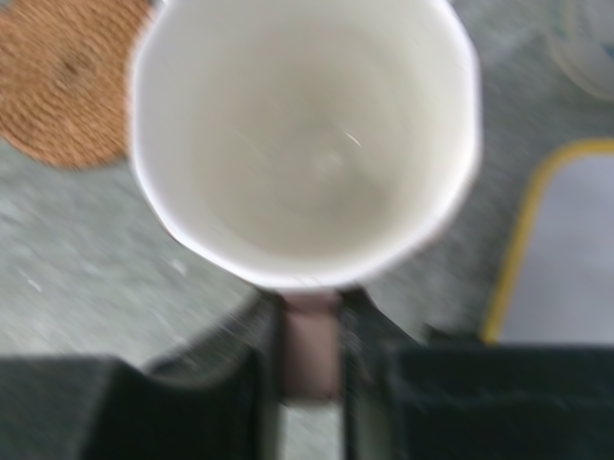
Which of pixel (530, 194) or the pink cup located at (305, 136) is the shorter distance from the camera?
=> the pink cup located at (305, 136)
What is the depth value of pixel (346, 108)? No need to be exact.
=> 150 mm
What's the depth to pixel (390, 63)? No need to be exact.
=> 122 mm
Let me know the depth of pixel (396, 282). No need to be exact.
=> 242 mm
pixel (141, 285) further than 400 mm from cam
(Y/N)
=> N
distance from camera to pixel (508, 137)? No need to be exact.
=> 243 mm
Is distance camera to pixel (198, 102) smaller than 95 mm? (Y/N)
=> N
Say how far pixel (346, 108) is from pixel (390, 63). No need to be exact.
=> 30 mm
